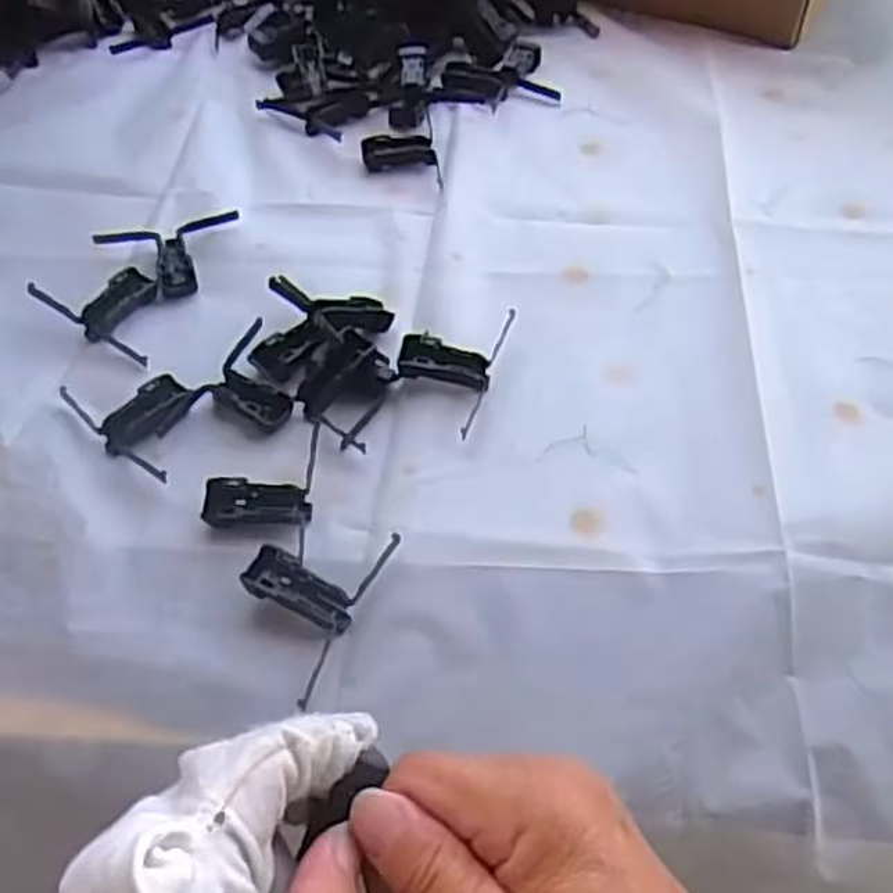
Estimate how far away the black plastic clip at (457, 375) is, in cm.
47.2
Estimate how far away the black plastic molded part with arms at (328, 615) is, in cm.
38.8
